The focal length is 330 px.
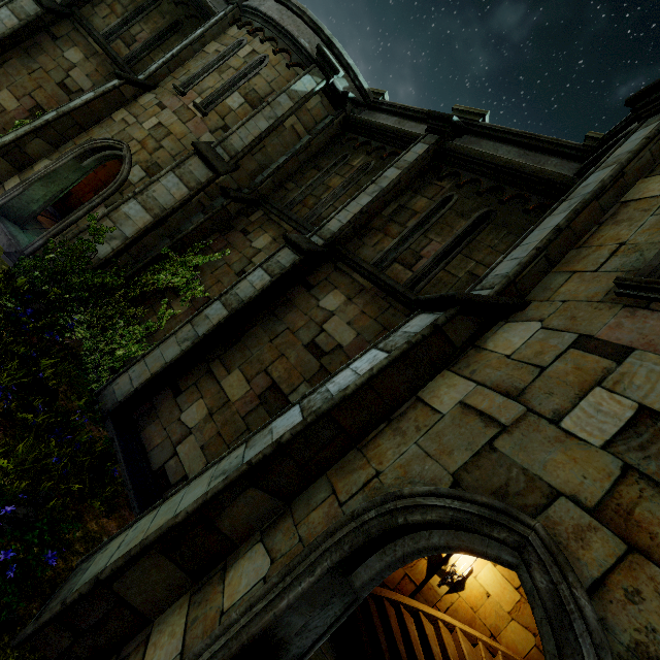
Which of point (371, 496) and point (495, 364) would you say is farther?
point (495, 364)

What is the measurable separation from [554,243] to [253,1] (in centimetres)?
1199

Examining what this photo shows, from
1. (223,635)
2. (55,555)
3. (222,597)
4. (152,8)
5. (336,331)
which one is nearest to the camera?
(223,635)

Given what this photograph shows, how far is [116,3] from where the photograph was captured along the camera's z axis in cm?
1121

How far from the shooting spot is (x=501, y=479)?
7.87 ft

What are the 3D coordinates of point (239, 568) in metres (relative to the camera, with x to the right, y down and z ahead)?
(-0.87, 2.29, 3.16)

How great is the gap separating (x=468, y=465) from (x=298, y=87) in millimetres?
10608

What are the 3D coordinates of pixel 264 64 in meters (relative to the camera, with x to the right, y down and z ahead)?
(-1.89, -7.68, 9.54)

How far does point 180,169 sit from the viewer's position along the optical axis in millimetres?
8617

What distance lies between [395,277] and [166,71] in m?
9.82

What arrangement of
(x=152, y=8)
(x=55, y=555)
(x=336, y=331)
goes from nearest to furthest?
(x=55, y=555)
(x=336, y=331)
(x=152, y=8)

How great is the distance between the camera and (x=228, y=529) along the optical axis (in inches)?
133

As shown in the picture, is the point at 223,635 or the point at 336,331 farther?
the point at 336,331

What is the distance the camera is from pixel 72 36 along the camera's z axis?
35.9 ft

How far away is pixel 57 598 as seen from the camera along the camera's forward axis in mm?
3305

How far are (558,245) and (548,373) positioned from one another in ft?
6.45

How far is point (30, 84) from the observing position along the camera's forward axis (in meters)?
10.6

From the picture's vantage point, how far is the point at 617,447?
2.18m

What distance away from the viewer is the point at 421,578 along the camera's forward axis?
8836 mm

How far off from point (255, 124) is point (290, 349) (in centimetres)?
680

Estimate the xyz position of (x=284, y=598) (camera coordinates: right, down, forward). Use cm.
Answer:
(-36, 208, 256)

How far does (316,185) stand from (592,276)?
7421mm

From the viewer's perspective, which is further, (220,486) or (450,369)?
(450,369)
